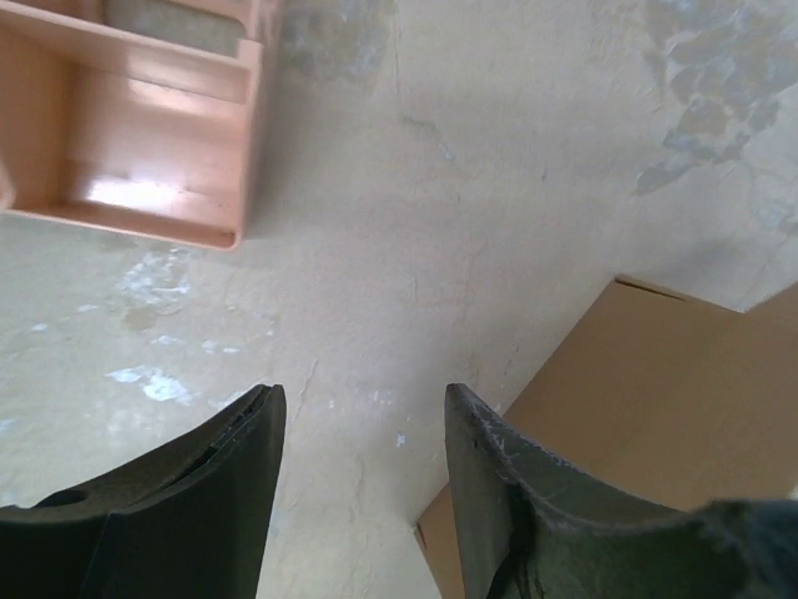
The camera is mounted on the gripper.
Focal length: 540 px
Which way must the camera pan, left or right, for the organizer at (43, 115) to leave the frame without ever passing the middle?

right

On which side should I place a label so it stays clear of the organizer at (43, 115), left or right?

right

